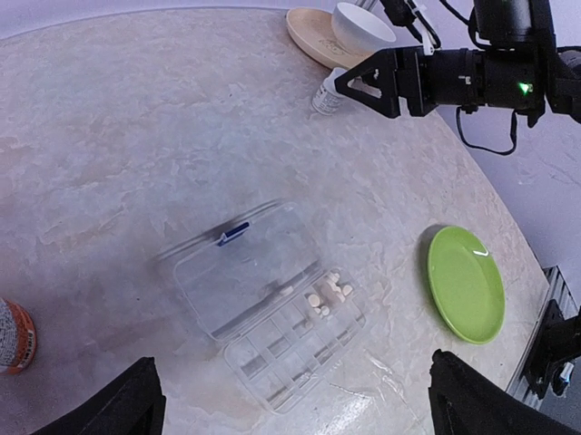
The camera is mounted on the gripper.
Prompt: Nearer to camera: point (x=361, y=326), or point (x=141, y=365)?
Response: point (x=141, y=365)

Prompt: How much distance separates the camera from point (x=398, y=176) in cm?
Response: 40.0 cm

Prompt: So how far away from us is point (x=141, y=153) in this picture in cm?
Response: 26.9 cm

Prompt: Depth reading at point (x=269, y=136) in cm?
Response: 34.1 cm

